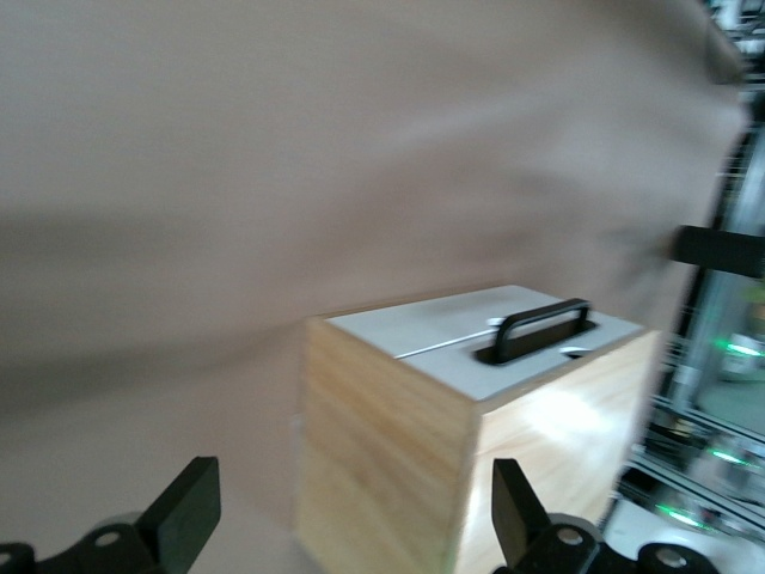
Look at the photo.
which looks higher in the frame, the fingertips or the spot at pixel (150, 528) The fingertips
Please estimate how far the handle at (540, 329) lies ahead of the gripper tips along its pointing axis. Approx. 0.260 meters
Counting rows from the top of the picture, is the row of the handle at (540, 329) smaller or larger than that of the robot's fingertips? Smaller
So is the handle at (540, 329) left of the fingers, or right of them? Right
